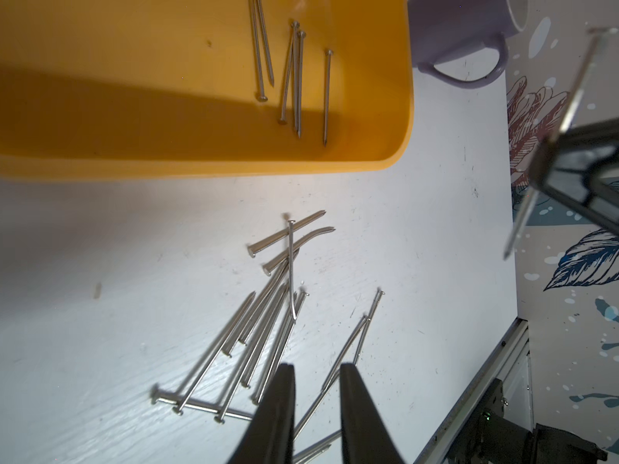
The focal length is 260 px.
Relative to the gripper's current aim, how far over and up or down is the lilac mug at (460, 44)? Give it in cm. Tell me briefly. -> 13.7 centimeters to the right and 12.2 centimeters up.
Please find the distance between the loose nails at (267, 330) and the gripper's fingertips. Give it in cm. Tell me briefly. -> approx 10.2 centimeters
how far forward must the claw go to be level with the lilac mug at (460, 44)
Give it in cm. Tell me briefly. -> Close to 23.8 centimeters.
